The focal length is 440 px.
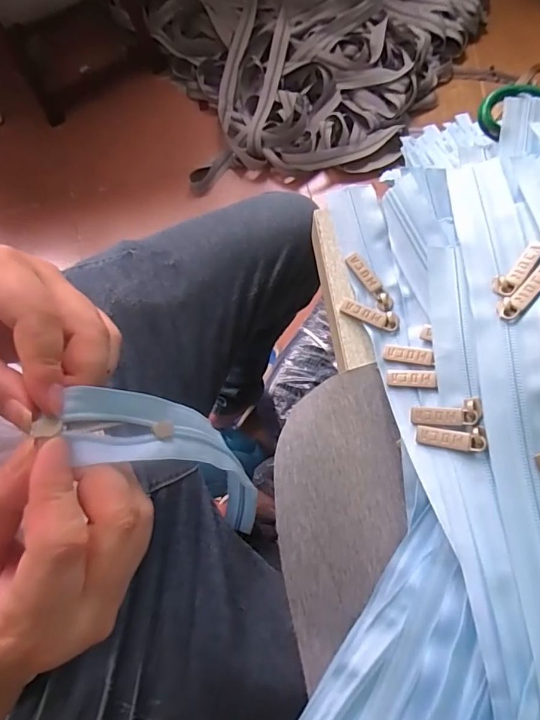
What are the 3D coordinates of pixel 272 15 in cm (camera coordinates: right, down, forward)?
(1.4, -88.4, 112.4)

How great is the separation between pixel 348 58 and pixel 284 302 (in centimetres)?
83.6

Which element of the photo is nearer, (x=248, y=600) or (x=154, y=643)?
(x=154, y=643)

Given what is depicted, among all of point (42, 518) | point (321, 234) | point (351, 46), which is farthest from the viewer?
point (351, 46)

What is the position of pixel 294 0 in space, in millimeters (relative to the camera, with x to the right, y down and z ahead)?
(69, -928, 1125)

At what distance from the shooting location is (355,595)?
0.830 ft

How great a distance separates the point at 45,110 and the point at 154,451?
123.0 centimetres

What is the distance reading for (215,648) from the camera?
40.2 cm

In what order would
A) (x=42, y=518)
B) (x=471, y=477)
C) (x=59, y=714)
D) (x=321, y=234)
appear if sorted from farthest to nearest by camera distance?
(x=59, y=714), (x=321, y=234), (x=471, y=477), (x=42, y=518)

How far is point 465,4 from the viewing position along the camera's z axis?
3.530ft

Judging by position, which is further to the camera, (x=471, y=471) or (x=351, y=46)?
(x=351, y=46)

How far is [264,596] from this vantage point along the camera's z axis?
0.45 m

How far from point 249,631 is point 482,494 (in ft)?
0.99

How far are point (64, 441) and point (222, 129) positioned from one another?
3.509 feet

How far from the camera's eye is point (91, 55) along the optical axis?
116.4 cm

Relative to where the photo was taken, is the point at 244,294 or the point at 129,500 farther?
the point at 244,294

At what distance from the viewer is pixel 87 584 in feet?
0.68

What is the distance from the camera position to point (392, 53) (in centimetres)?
106.7

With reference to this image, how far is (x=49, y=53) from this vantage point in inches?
46.24

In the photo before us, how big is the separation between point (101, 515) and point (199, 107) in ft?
3.86

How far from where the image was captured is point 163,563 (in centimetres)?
42.1

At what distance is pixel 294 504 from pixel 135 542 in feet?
0.33

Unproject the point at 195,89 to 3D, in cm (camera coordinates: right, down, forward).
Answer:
(-18.2, -69.1, 113.2)
